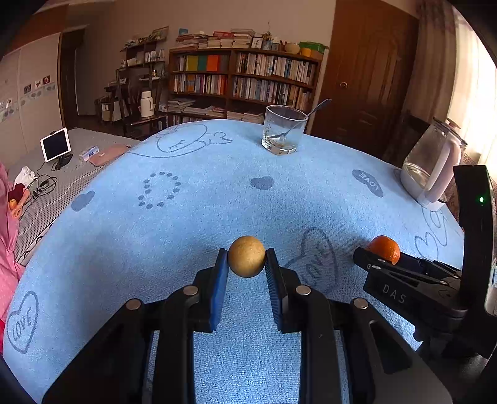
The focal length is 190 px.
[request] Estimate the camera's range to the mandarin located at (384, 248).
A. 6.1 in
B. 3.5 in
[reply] A. 6.1 in
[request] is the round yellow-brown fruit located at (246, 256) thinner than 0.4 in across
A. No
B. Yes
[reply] A. No
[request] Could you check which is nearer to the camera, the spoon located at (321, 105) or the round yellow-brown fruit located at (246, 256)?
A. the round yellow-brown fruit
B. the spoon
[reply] A. the round yellow-brown fruit
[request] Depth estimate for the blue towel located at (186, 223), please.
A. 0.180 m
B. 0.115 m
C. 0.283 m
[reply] A. 0.180 m
